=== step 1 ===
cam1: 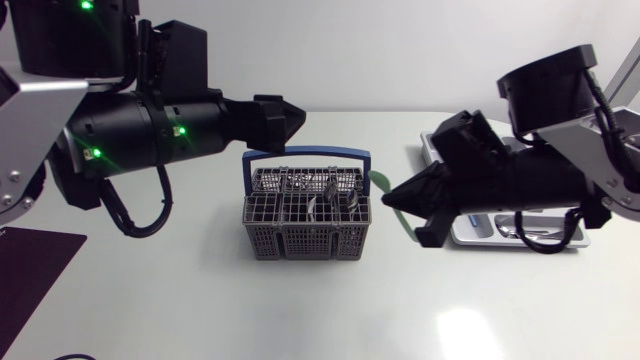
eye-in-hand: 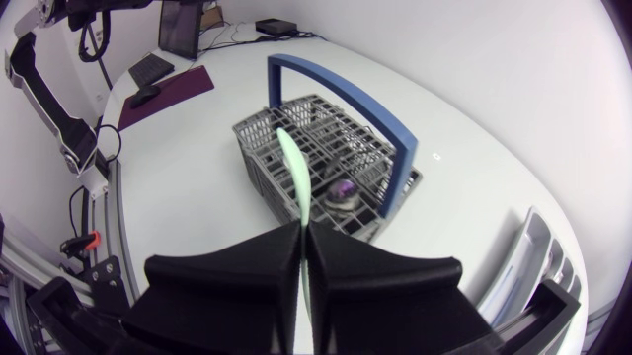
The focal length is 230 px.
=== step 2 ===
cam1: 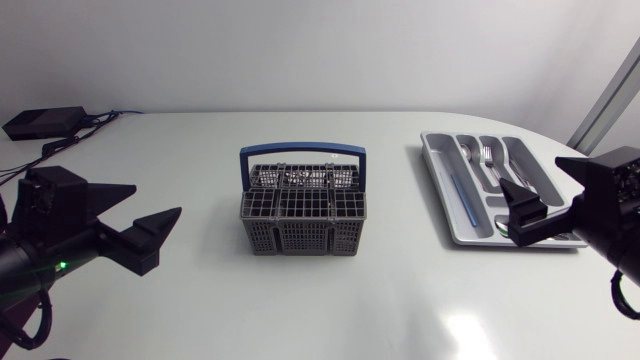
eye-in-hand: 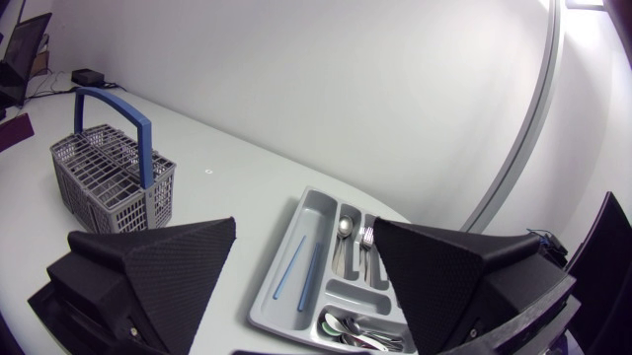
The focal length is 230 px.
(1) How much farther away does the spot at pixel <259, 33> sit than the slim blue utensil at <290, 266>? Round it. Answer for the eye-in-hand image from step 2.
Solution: Depth-wise, the spot at pixel <259, 33> exceeds the slim blue utensil at <290, 266> by 0.26 m.
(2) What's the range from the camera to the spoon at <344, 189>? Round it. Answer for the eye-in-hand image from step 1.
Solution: In camera coordinates, the spoon at <344, 189> has a depth of 0.22 m.
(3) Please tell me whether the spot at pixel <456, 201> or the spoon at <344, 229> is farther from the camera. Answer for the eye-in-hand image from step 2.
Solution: Ranking the spot at pixel <456, 201> and the spoon at <344, 229> by depth, the farther comes out as the spot at pixel <456, 201>.
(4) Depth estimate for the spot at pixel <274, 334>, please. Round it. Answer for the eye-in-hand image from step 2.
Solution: Measured from the camera, the spot at pixel <274, 334> is 0.25 m away.
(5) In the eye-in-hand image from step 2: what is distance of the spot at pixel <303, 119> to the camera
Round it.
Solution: Along the camera's viewing axis, the spot at pixel <303, 119> is 0.74 m out.
